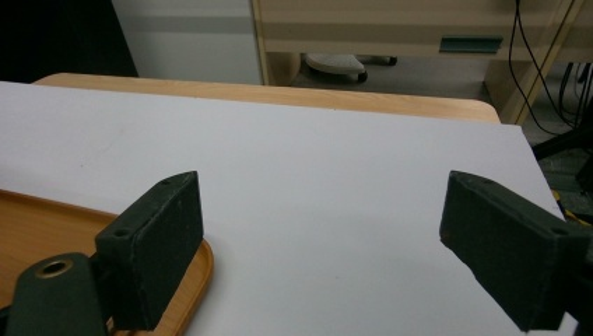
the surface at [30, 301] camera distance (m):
0.05
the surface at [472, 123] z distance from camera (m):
0.33
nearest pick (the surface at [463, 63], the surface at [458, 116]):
surface at [458, 116]
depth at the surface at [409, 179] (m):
0.27
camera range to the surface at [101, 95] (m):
0.46
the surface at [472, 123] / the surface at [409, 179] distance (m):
0.13
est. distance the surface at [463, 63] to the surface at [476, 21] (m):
0.93
